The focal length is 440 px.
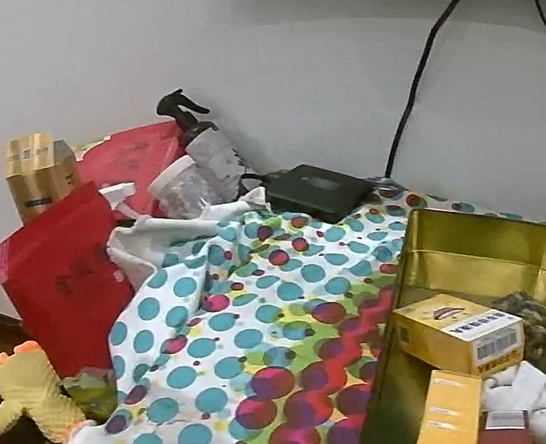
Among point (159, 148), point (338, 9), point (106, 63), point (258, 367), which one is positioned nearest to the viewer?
point (258, 367)

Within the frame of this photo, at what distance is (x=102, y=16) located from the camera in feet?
2.112

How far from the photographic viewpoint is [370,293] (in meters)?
0.388

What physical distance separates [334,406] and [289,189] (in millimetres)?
319

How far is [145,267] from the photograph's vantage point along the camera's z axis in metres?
0.469

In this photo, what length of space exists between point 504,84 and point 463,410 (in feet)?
1.335

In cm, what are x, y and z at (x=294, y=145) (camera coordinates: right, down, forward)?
(3.0, -10.8, 61.9)

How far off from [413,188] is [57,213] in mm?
430

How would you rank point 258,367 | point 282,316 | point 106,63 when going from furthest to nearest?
1. point 106,63
2. point 282,316
3. point 258,367

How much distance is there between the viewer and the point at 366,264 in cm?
42.6

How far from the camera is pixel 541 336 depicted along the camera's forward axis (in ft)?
0.836

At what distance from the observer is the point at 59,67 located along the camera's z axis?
0.732 metres

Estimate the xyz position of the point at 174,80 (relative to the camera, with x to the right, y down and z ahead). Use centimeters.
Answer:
(-14.8, -22.4, 64.8)

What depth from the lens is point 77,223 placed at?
17.45 inches

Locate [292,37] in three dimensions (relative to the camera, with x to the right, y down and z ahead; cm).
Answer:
(2.2, -24.6, 54.7)

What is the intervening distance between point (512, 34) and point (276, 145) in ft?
1.148

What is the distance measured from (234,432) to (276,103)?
0.451 m

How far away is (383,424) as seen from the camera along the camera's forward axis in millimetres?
252

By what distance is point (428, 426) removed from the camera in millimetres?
191

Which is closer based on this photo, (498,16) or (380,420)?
(380,420)

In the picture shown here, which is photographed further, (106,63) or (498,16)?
(106,63)

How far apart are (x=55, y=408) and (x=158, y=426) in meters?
0.238
